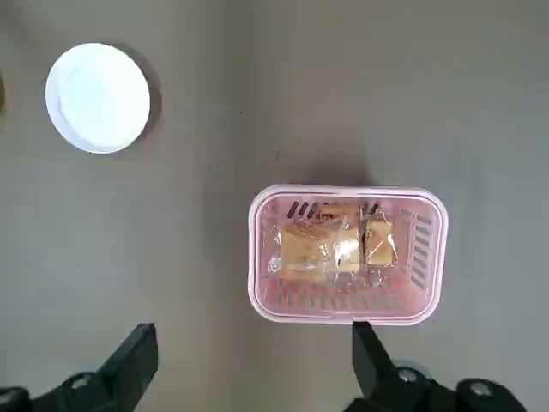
width of the small pink basket at (x=408, y=298) in scene	26.3 cm.
closest between the white plate at (x=98, y=99) and the small pink basket at (x=408, y=298)	The small pink basket.
the white plate at (x=98, y=99) est. width	18.6 cm.
